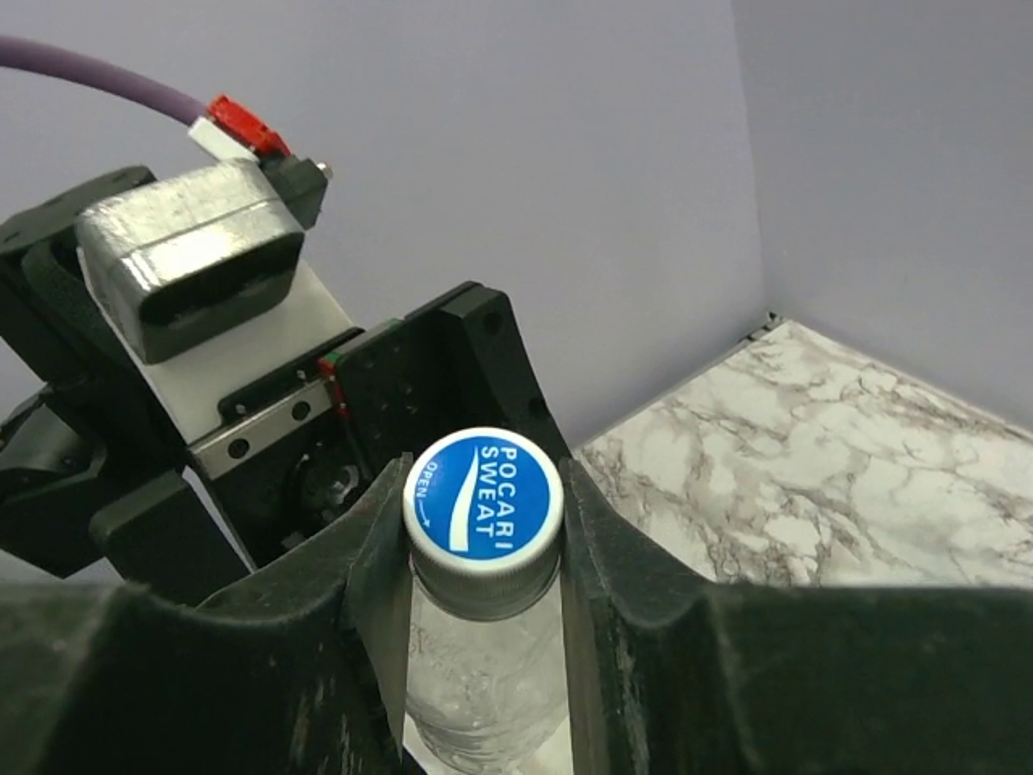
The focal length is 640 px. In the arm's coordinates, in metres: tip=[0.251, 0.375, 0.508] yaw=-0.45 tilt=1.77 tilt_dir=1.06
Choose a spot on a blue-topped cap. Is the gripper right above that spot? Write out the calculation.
Blue-topped cap: at (481, 501)
Where the gripper would land: below the picture
Offset right in the picture ≈ 0.005 m
Offset up in the picture ≈ -0.030 m, ignoring height (the point only appears above the landing spot because of the viewpoint)
Picture right, in the arm's axes = (cos(yaw), sin(yaw)) = (cos(-0.45), sin(-0.45)) = (0.900, -0.435)
Picture up, in the arm's axes = (-sin(yaw), cos(yaw)) = (0.435, 0.900)
Move = offset right × picture right + offset up × picture up = 0.005 × (0.900, -0.435) + (-0.030) × (0.435, 0.900) = (-0.009, -0.029) m
Target = tip + move = (0.251, 0.375) + (-0.009, -0.029) = (0.242, 0.346) m
Length of the move = √((-0.009)² + (-0.029)²) = 0.030 m
Lined up (within 0.02 m)? 0.030 ≥ 0.02, so no
